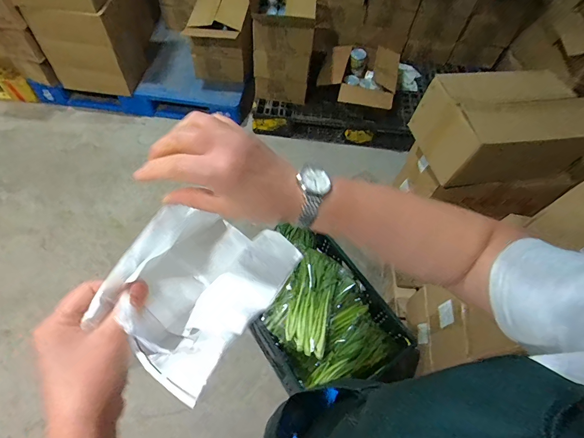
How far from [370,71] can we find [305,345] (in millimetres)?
1857

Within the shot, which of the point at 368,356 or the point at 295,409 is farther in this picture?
the point at 368,356

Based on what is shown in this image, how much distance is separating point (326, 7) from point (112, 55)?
1613mm

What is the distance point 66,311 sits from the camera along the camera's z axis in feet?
0.787

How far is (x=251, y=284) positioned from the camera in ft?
0.927

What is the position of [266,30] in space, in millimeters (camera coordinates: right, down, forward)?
(-135, -957, 1702)

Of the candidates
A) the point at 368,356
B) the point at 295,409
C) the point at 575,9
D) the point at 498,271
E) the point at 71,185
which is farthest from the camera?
the point at 71,185

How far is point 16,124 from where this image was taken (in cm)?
206.6

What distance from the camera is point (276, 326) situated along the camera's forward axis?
1178 mm

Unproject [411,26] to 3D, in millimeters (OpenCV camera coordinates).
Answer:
(831, -1356, 2411)

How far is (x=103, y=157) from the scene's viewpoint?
1893 mm

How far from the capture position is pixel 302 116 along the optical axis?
6.604 ft

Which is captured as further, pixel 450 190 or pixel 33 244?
pixel 33 244

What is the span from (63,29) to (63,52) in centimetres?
16.1

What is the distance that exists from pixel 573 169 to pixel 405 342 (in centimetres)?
74.8

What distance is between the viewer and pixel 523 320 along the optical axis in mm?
265

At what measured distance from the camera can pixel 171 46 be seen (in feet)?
7.258

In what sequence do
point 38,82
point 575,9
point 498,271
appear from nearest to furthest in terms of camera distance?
point 498,271, point 575,9, point 38,82

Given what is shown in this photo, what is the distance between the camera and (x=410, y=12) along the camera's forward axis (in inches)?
87.94

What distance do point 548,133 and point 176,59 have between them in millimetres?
2089

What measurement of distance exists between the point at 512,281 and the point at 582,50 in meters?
1.729

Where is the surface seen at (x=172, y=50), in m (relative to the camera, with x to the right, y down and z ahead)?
(-0.804, -1.129, 2.219)

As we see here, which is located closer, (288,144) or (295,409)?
(295,409)
